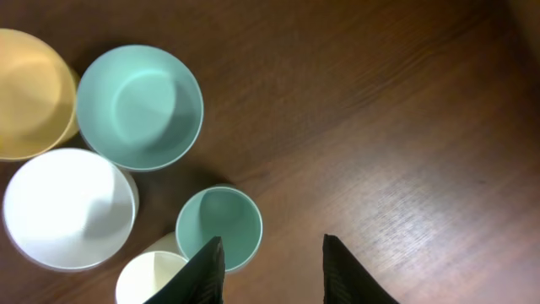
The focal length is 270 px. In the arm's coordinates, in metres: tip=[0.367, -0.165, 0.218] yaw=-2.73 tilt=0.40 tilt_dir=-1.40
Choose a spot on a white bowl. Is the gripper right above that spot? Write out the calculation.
White bowl: at (72, 197)
Where the gripper would land: (248, 173)
Gap right in the image ≈ -0.195 m
Gap up in the image ≈ -0.025 m
Image right, in the arm's axes = (cos(yaw), sin(yaw)) = (cos(-2.73), sin(-2.73)) = (-0.916, -0.400)
Image up, in the arm's axes = (-sin(yaw), cos(yaw)) = (0.400, -0.916)
Move = gap right × image right + gap up × image up = -0.195 × (-0.916, -0.400) + (-0.025) × (0.400, -0.916) = (0.169, 0.101) m
New position = tip + move = (0.367, -0.165) + (0.169, 0.101) = (0.536, -0.064) m
Distance to move = √(0.169² + 0.101²) = 0.197 m
Lined up (within 0.02 m)? 0.197 ≥ 0.02, so no
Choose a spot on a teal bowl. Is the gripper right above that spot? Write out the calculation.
Teal bowl: at (139, 96)
Where the gripper would land: (248, 173)
Gap right in the image ≈ -0.122 m
Gap up in the image ≈ 0.086 m
Image right, in the arm's axes = (cos(yaw), sin(yaw)) = (cos(-2.73), sin(-2.73)) = (-0.916, -0.400)
Image up, in the arm's axes = (-sin(yaw), cos(yaw)) = (0.400, -0.916)
Move = gap right × image right + gap up × image up = -0.122 × (-0.916, -0.400) + 0.086 × (0.400, -0.916) = (0.146, -0.030) m
New position = tip + move = (0.367, -0.165) + (0.146, -0.030) = (0.513, -0.195) m
Distance to move = √(0.146² + (-0.030)²) = 0.149 m
Lined up (within 0.02 m)? 0.149 ≥ 0.02, so no
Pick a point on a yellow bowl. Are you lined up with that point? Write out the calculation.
Yellow bowl: at (38, 78)
Where the gripper would land: (248, 173)
Gap right in the image ≈ -0.226 m
Gap up in the image ≈ 0.103 m
Image right, in the arm's axes = (cos(yaw), sin(yaw)) = (cos(-2.73), sin(-2.73)) = (-0.916, -0.400)
Image up, in the arm's axes = (-sin(yaw), cos(yaw)) = (0.400, -0.916)
Move = gap right × image right + gap up × image up = -0.226 × (-0.916, -0.400) + 0.103 × (0.400, -0.916) = (0.248, -0.004) m
New position = tip + move = (0.367, -0.165) + (0.248, -0.004) = (0.615, -0.169) m
Distance to move = √(0.248² + (-0.004)²) = 0.248 m
Lined up (within 0.02 m)? 0.248 ≥ 0.02, so no
